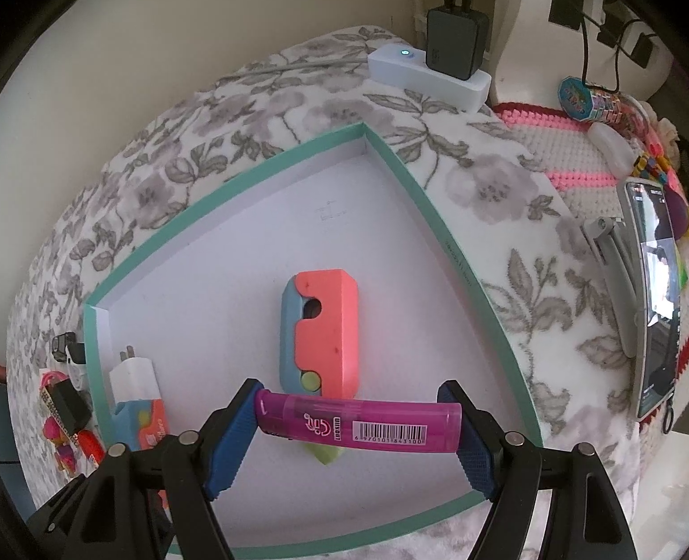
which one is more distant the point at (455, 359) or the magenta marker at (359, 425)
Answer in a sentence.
Of the point at (455, 359) and the magenta marker at (359, 425), the one with the larger depth is the point at (455, 359).
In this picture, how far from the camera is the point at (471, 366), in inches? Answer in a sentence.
The z-distance from the camera to the point at (471, 366) is 5.3 inches.
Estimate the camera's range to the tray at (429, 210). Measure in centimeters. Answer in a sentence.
In this image, the depth of the tray at (429, 210) is roughly 14.4 centimeters.
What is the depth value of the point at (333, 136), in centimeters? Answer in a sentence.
The depth of the point at (333, 136) is 16.9 centimeters.
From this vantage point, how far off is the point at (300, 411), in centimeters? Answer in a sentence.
The distance from the camera to the point at (300, 411) is 9.0 centimeters.
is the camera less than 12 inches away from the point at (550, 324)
yep
